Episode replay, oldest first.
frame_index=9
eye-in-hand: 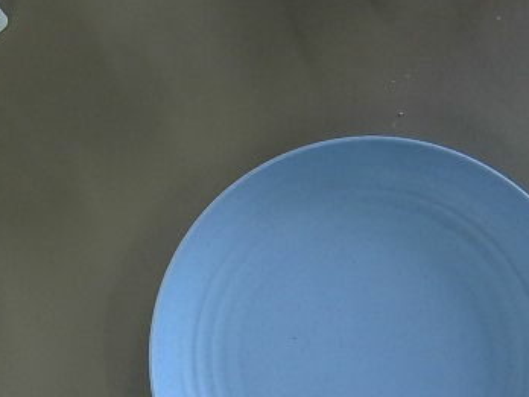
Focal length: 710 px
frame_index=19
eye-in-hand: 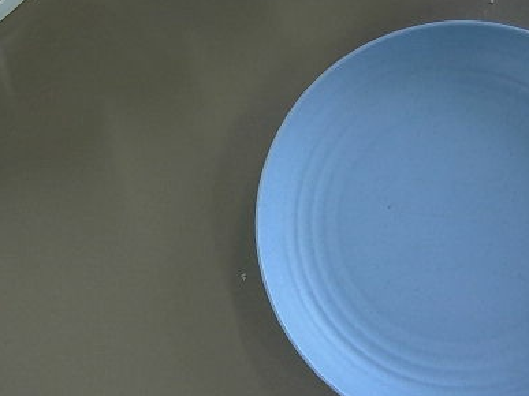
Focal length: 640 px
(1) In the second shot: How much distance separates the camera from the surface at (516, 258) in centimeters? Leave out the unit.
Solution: 36
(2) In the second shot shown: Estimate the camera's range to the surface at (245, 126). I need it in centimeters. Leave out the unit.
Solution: 39
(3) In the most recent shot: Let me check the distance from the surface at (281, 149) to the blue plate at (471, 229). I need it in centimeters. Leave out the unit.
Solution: 12
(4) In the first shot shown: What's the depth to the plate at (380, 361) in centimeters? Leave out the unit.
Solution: 38
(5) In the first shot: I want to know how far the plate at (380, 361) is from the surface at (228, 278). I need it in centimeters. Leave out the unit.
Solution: 9
